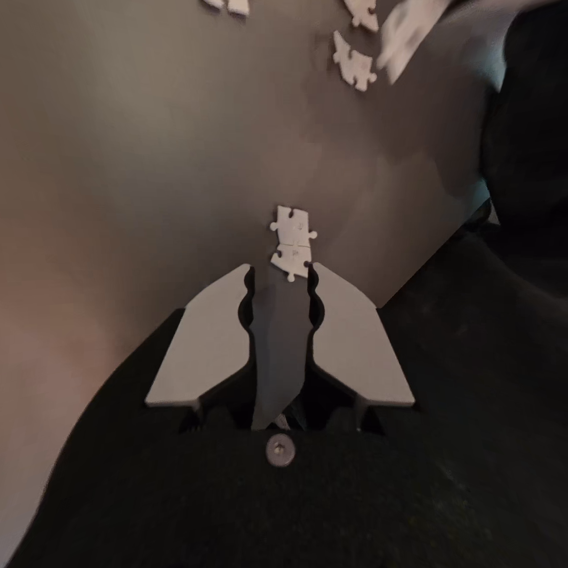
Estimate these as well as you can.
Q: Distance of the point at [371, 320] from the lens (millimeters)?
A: It's about 88 mm away.
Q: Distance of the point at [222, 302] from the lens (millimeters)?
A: It's about 97 mm away.
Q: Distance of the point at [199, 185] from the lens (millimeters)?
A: It's about 139 mm away.
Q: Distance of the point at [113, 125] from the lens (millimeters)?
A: It's about 114 mm away.
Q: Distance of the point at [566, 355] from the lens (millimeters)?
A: It's about 181 mm away.
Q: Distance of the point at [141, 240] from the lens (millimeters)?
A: It's about 129 mm away.
